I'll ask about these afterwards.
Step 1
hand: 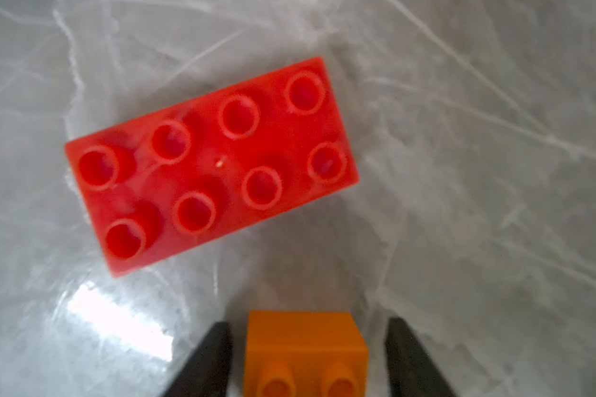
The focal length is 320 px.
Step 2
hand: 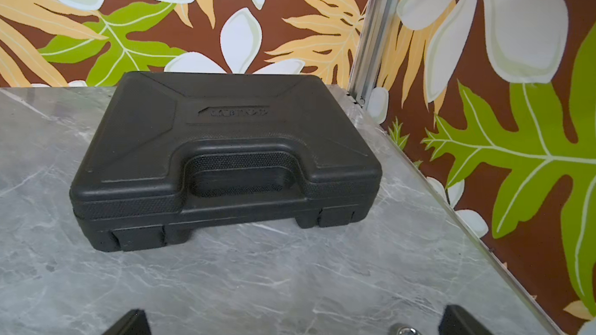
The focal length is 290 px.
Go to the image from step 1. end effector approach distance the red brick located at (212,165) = 0.5 centimetres
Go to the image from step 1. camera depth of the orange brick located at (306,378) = 8.1 centimetres
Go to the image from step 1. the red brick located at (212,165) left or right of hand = left
